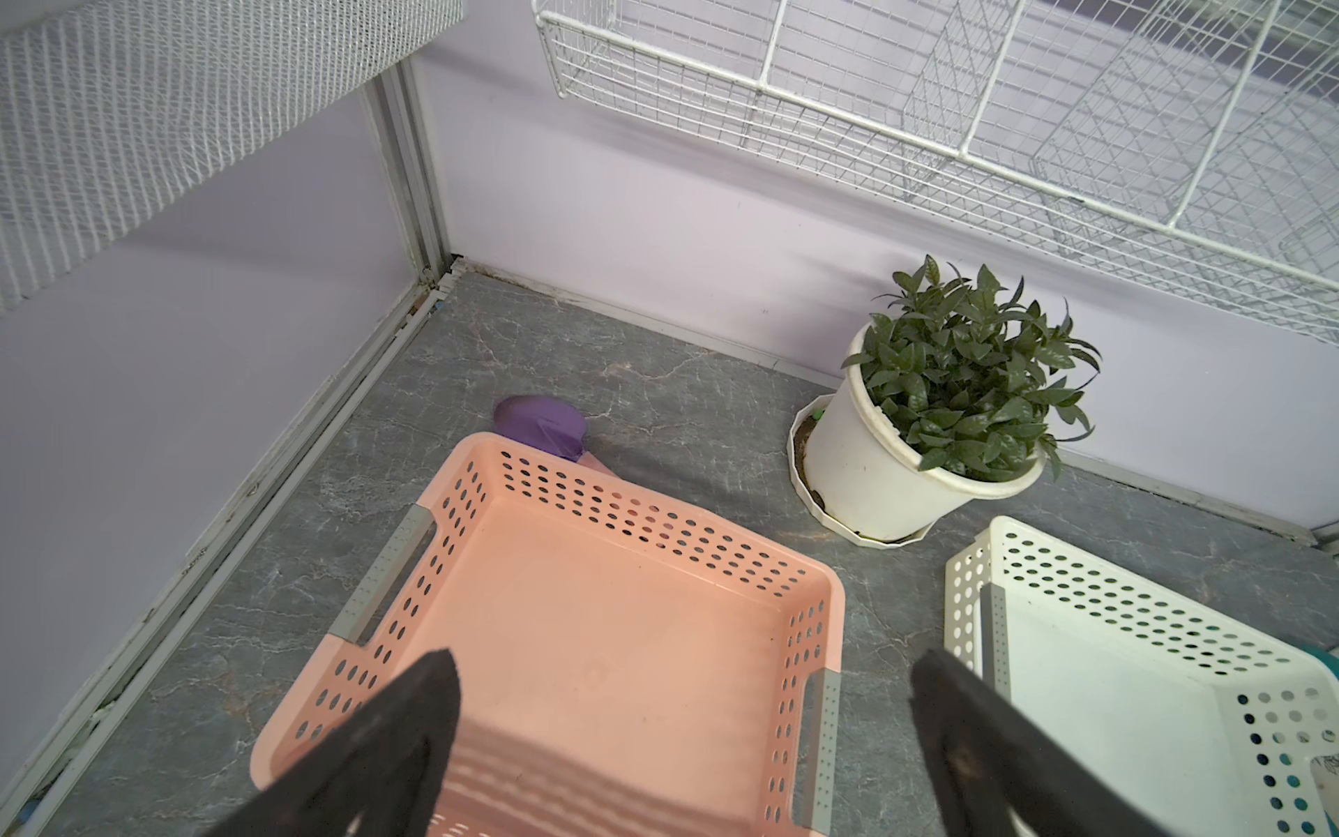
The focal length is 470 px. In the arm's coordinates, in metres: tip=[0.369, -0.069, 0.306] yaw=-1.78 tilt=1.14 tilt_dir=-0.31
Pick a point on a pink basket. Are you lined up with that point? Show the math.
Pink basket: at (652, 508)
Spot straight below the gripper: (584, 764)
Offset right in the picture ~ 0.031 m
Offset up in the picture ~ 0.149 m
Picture right, in the arm's axes = (cos(yaw), sin(yaw)) = (cos(-1.78), sin(-1.78)) = (-0.208, -0.978)
Picture up, in the arm's axes = (-sin(yaw), cos(yaw)) = (0.978, -0.208)
Move = offset right * picture right + offset up * picture up = 0.031 * (-0.208, -0.978) + 0.149 * (0.978, -0.208) = (0.139, -0.061) m
New position = tip + move = (0.369, -0.069) + (0.139, -0.061) = (0.508, -0.130) m
Distance to move = sqrt(0.139**2 + (-0.061)**2) = 0.152 m
Lined up (within 0.02 m)? 0.152 >= 0.02, so no
